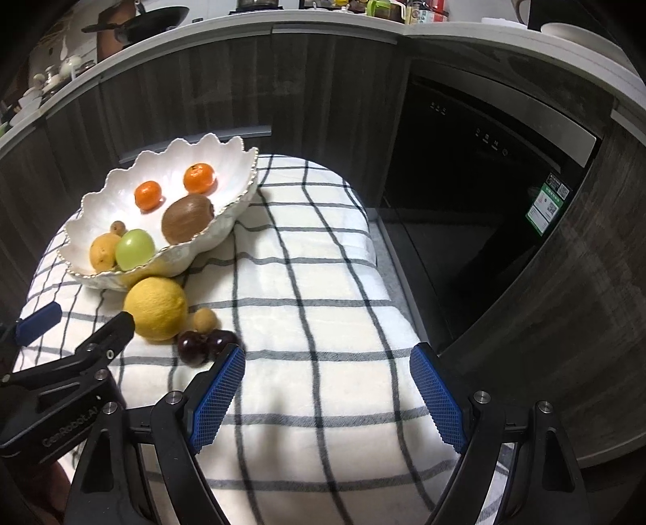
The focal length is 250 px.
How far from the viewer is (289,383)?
178mm

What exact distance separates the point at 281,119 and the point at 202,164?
1.603 ft

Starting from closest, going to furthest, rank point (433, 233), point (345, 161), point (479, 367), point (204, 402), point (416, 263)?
point (204, 402), point (479, 367), point (433, 233), point (416, 263), point (345, 161)

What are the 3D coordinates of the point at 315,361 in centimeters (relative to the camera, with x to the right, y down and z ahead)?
(-0.9, 6.6, 19.1)

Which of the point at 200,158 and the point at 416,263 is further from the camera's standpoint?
the point at 416,263

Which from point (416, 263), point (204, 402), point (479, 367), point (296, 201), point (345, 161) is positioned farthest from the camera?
point (345, 161)

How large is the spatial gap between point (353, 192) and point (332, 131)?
0.50 meters

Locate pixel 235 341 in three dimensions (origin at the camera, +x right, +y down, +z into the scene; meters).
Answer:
(-0.070, 0.048, 0.178)

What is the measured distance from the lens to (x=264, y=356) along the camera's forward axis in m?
0.19

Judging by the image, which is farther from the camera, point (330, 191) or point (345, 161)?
point (345, 161)

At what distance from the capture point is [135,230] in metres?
0.20

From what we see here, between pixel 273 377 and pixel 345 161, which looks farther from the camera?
pixel 345 161

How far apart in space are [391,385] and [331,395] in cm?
4.9

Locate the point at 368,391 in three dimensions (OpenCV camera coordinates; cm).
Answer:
(3.3, 8.8, 17.7)

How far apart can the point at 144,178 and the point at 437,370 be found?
0.45 m

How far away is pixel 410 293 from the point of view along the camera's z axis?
0.75 m

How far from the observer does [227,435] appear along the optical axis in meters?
0.15

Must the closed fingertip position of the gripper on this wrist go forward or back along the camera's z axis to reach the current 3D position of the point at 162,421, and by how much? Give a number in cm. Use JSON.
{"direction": "back", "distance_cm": 7.2}

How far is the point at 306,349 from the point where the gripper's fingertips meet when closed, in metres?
0.07

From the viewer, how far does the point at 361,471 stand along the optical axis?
0.449 feet

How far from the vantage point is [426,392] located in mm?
92

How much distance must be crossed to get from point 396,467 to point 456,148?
55.3 cm

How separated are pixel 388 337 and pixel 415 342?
2.6 cm

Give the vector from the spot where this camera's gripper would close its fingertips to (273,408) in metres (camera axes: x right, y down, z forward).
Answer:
(-0.040, 0.060, 0.035)

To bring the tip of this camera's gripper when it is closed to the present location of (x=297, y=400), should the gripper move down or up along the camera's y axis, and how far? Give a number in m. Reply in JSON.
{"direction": "down", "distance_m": 0.055}

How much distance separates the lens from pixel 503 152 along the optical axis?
0.975ft

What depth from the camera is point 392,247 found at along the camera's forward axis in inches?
34.26
